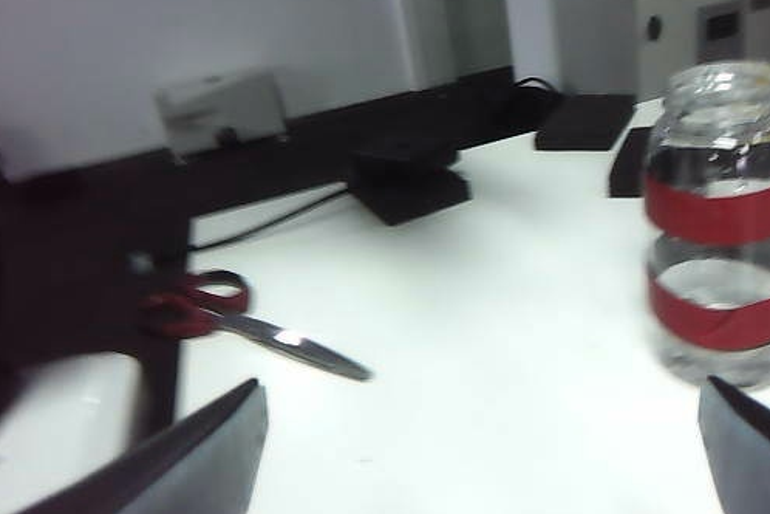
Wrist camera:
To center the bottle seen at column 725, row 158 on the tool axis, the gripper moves 99 mm right and 36 mm down.
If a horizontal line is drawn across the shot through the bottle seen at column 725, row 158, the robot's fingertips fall below it.
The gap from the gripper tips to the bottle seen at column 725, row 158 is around 199 mm.
